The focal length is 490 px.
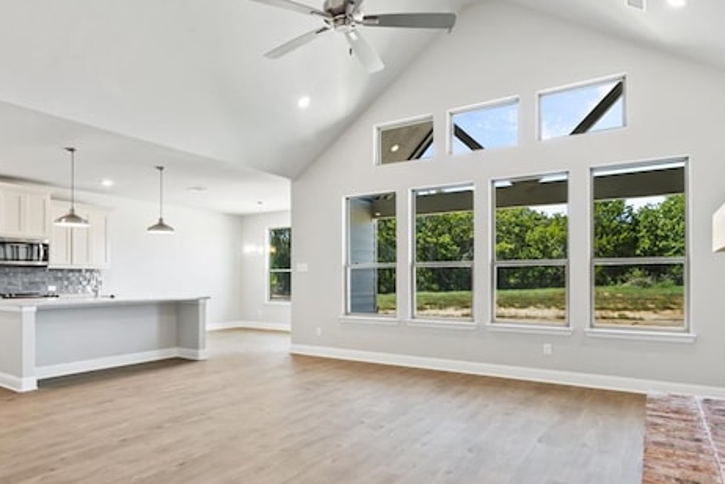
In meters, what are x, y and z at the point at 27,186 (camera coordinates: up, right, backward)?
(0.84, -5.06, -7.21)

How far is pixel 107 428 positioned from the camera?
3634mm

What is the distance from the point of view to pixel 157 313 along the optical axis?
6.73 meters

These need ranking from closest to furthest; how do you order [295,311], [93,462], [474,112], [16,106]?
[93,462] → [16,106] → [474,112] → [295,311]

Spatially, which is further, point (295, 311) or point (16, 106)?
point (295, 311)

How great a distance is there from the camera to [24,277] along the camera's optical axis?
7617 mm

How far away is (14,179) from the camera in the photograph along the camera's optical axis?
24.5 ft

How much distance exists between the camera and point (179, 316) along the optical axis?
22.9 feet

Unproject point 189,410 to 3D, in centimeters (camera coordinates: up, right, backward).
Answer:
(-148, -152, -415)

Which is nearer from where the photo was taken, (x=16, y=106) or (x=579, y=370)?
(x=16, y=106)

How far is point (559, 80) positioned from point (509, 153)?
2.97 ft

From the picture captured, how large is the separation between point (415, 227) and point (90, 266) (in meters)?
5.73

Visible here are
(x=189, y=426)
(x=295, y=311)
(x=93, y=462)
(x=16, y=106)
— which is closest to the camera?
(x=93, y=462)

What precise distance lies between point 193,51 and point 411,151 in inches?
122

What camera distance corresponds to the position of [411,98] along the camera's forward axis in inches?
263

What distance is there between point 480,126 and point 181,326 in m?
4.92

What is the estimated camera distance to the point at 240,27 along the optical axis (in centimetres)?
477

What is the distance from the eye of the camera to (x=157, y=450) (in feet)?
10.5

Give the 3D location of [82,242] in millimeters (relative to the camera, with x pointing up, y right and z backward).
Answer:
(-17, -4812, -8200)

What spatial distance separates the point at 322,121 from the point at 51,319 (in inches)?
162

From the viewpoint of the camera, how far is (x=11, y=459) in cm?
296

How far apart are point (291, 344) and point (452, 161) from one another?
3.75 m

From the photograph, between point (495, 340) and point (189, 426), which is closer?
point (189, 426)
